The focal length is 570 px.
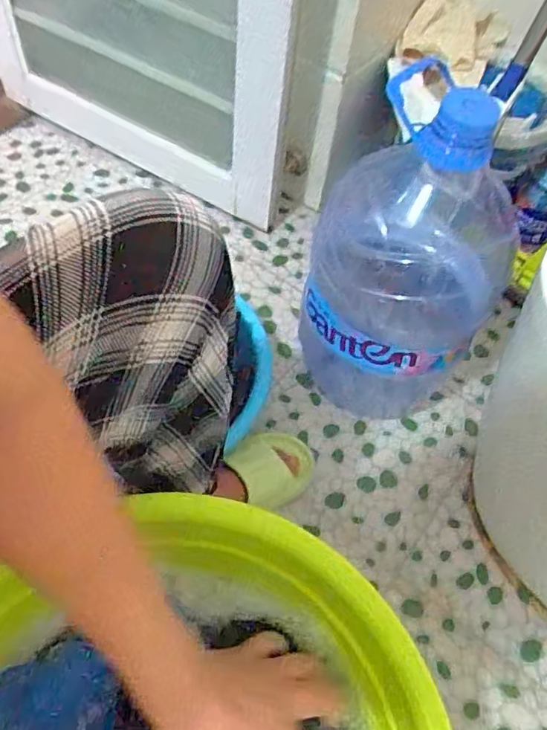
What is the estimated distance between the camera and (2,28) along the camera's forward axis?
1094mm

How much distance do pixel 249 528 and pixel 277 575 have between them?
0.155 feet

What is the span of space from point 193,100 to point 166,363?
73.7 cm

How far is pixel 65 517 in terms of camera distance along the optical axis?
0.311 m

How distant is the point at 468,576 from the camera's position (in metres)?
0.747

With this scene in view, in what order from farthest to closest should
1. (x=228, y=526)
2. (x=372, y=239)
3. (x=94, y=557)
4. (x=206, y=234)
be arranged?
(x=372, y=239) → (x=228, y=526) → (x=206, y=234) → (x=94, y=557)

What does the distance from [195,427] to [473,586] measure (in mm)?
477

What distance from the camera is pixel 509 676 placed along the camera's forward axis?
688 mm

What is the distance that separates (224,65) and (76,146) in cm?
45.6

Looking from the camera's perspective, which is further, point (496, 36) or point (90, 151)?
point (90, 151)

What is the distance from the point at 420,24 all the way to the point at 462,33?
0.082 metres

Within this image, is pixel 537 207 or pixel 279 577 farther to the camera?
pixel 537 207

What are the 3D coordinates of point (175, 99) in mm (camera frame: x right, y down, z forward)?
(-172, -465, 991)

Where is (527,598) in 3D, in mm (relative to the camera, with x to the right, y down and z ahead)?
(332, 305, 741)

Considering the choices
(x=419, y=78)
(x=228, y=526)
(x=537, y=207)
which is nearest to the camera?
(x=228, y=526)

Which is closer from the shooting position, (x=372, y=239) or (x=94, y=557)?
(x=94, y=557)

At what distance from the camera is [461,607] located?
726mm

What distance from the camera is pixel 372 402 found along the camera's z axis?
0.868 m

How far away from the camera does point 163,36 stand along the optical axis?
0.916m

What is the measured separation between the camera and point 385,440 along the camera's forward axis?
0.848 metres

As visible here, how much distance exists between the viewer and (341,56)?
0.871 metres

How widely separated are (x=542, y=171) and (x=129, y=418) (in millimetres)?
860

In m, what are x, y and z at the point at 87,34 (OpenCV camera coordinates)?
(-0.330, -0.586, 1.004)
